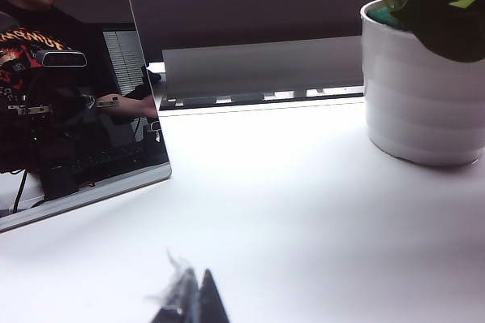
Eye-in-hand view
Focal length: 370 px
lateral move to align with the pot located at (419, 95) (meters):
0.166 right
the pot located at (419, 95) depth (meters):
0.314
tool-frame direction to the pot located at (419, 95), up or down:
down
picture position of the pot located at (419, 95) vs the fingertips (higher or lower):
higher
